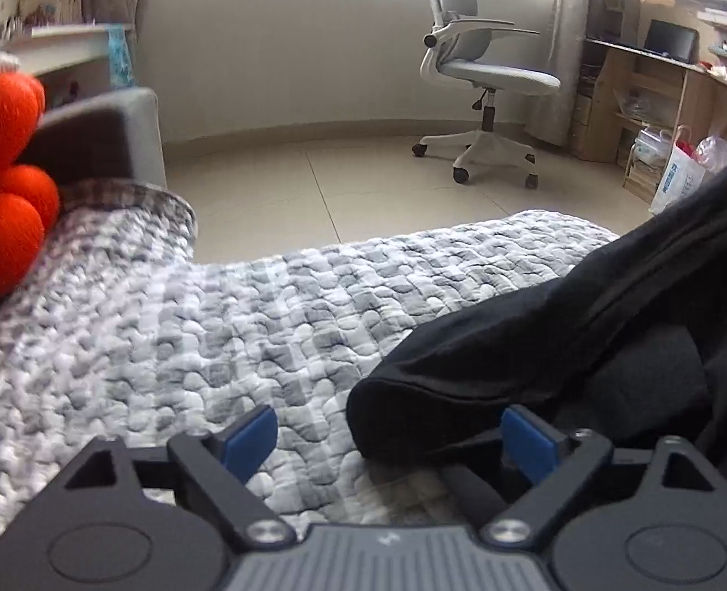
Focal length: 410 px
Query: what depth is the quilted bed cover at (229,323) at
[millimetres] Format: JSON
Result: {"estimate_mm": 273}
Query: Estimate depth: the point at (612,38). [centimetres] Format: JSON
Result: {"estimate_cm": 173.8}
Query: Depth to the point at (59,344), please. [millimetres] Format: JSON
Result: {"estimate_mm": 250}
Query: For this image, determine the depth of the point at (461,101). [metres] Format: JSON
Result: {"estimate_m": 2.037}
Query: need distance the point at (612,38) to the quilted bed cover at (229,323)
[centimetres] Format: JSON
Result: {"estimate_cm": 260.7}
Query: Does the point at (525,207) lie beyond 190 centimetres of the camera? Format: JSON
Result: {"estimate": false}
